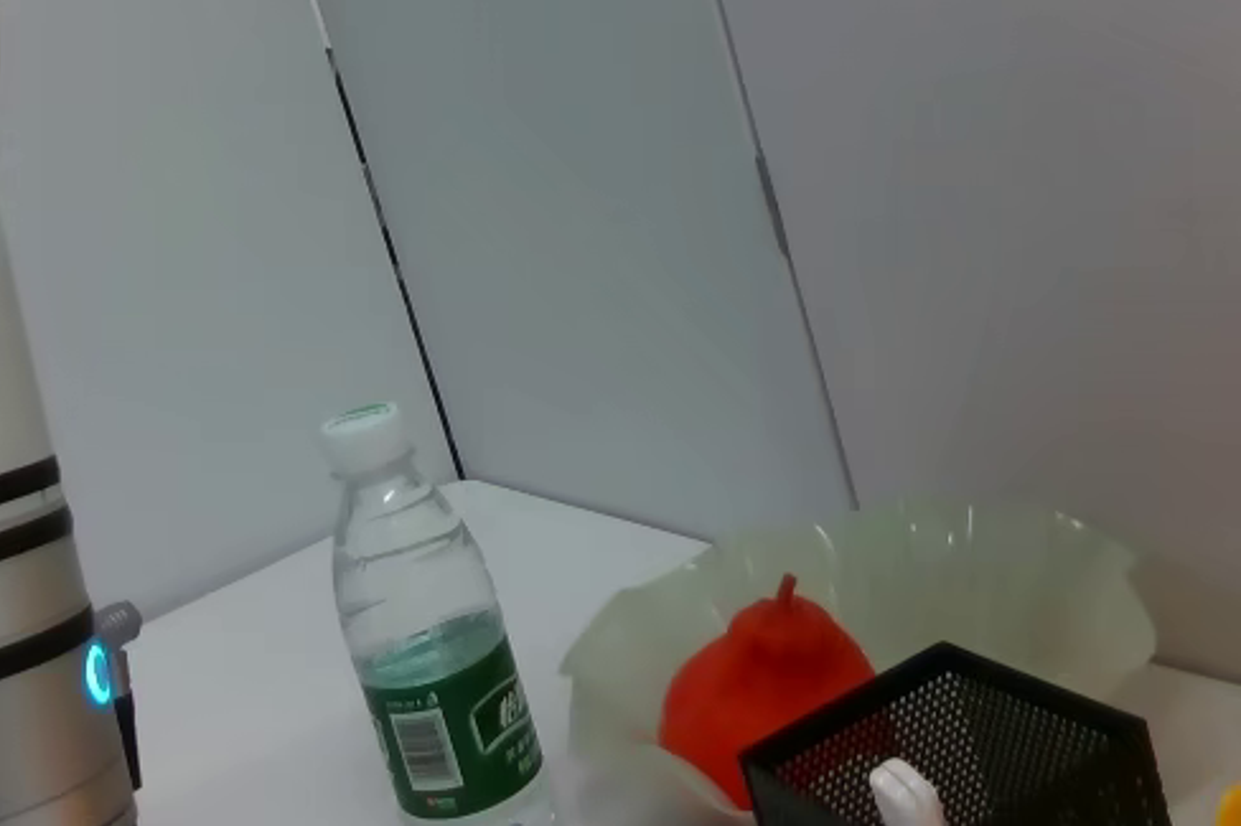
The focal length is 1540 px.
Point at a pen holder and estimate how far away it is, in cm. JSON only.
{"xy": [949, 763], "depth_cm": 42.5}
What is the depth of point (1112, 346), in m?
0.56
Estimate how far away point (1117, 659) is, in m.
0.52
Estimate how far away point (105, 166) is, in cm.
96.7
